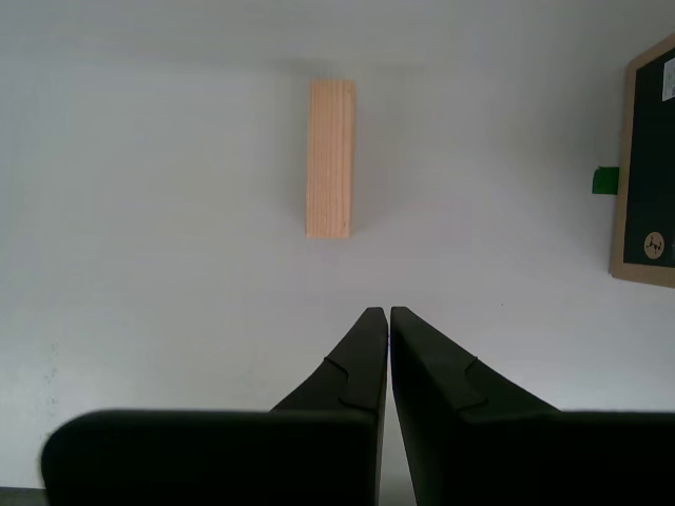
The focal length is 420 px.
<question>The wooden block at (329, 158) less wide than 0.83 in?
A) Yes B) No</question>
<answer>B</answer>
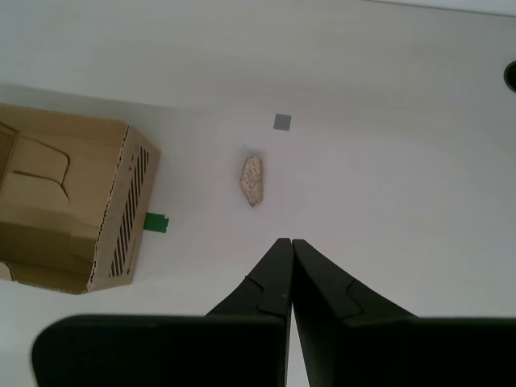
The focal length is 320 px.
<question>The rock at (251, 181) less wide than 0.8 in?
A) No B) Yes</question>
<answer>A</answer>
